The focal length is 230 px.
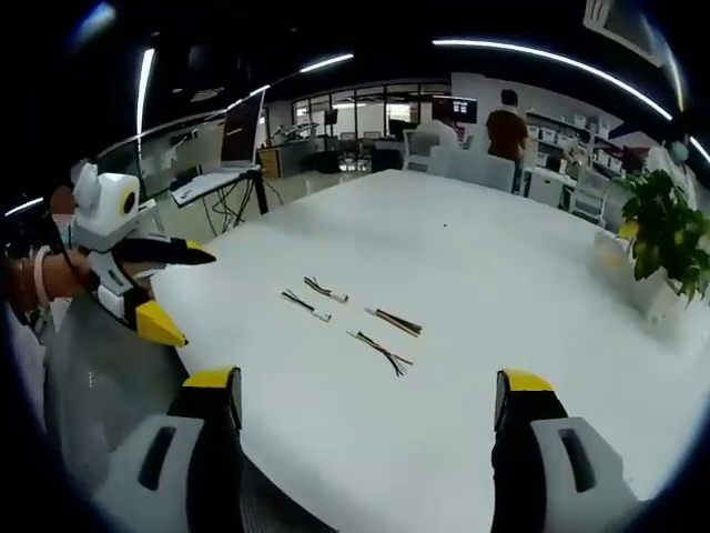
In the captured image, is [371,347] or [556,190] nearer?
[371,347]

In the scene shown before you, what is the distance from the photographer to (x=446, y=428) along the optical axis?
0.179 meters

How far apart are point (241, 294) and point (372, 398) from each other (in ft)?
0.890

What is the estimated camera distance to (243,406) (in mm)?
197

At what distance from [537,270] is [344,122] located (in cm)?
640.3

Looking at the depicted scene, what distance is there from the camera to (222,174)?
59.4cm

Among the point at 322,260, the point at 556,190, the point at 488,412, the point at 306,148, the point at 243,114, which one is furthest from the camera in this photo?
the point at 306,148

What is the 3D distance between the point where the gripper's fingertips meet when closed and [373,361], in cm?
13.5

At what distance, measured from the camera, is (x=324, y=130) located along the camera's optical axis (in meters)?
5.157

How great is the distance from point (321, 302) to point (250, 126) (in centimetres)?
60.2

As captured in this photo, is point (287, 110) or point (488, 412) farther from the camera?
point (287, 110)

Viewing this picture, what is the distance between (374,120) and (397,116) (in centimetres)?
62.7

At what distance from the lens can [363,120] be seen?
16.979ft

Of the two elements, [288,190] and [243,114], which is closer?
[243,114]

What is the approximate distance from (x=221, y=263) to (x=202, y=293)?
103 millimetres

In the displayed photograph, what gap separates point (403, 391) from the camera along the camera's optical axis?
0.220 metres

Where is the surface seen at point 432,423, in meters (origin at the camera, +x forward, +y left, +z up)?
(0.186, -0.067, -0.149)

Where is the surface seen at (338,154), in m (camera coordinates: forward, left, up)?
(5.042, 0.573, 2.738)

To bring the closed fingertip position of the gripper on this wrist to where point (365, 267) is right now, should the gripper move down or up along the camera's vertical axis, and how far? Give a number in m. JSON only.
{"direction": "up", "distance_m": 0.062}

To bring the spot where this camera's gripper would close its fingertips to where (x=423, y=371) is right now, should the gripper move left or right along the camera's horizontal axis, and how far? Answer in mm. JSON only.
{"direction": "right", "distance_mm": 56}

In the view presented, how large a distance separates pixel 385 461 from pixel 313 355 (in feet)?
0.483

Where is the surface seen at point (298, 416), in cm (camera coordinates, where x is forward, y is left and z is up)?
(19.5, 6.4, -14.7)

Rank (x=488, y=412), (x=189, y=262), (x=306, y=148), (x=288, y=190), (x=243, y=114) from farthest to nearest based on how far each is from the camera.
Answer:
1. (x=306, y=148)
2. (x=288, y=190)
3. (x=243, y=114)
4. (x=189, y=262)
5. (x=488, y=412)

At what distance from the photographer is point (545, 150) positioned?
124.22 inches

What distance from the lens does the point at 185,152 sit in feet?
12.362

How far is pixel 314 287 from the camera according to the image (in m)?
0.367

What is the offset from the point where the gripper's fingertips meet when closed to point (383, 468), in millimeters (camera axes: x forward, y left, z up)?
(24, -6, -119)
